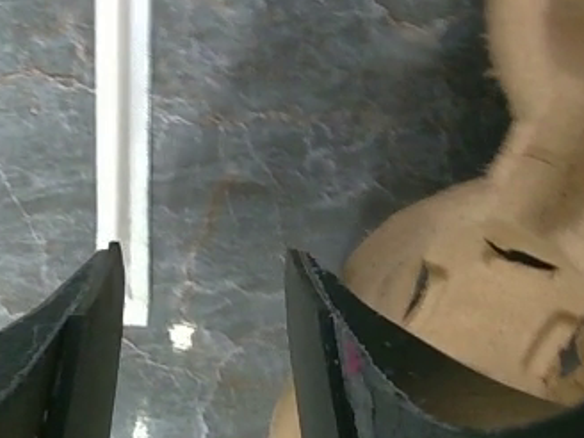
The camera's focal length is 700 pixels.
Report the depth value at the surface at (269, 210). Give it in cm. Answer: 18.1 cm
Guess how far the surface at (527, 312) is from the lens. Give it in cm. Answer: 19.7 cm
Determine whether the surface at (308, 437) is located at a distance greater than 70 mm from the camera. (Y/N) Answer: Y
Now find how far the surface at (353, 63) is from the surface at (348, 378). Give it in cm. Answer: 9.5 cm
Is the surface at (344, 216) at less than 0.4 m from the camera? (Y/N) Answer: Y
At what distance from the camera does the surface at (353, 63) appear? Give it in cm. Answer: 16.6 cm
